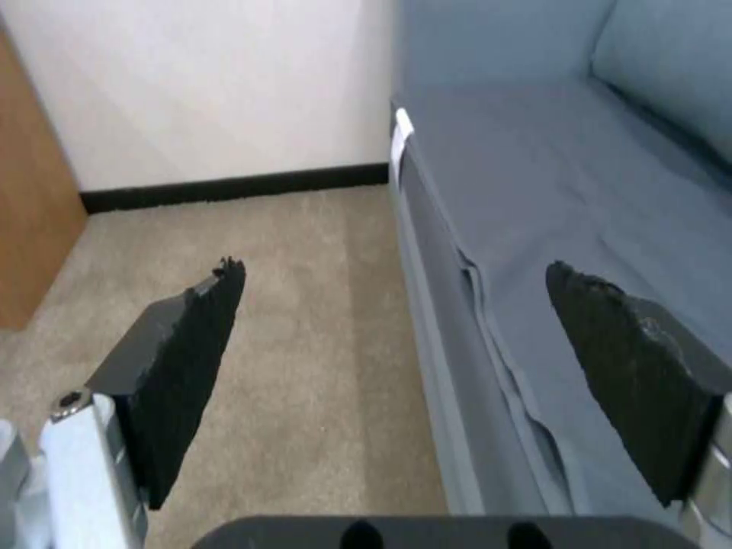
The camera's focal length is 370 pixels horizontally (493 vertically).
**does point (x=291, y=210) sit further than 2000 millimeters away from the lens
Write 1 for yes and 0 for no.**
0

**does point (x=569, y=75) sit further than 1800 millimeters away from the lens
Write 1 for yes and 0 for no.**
0

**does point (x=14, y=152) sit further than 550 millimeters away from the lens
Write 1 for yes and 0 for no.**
1

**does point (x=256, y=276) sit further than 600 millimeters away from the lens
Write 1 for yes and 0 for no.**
1

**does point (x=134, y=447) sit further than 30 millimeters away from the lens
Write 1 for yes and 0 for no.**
1

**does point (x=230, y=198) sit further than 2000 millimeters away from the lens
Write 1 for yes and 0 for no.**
0

